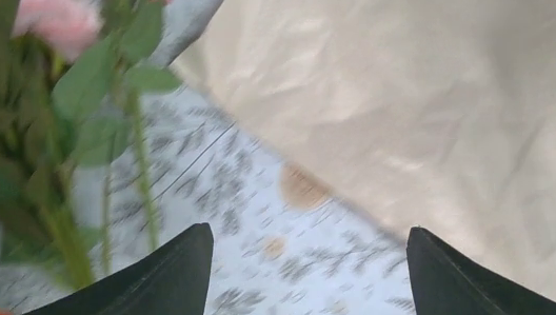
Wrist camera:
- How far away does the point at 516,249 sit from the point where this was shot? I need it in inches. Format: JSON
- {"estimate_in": 14.0}
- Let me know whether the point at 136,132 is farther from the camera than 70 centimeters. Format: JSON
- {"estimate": false}
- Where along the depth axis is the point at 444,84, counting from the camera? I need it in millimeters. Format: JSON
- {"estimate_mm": 352}
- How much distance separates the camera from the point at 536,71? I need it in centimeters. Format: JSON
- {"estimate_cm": 37.4}
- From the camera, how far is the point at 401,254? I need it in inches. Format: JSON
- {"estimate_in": 13.2}
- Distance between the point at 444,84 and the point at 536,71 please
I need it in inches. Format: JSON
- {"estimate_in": 3.8}
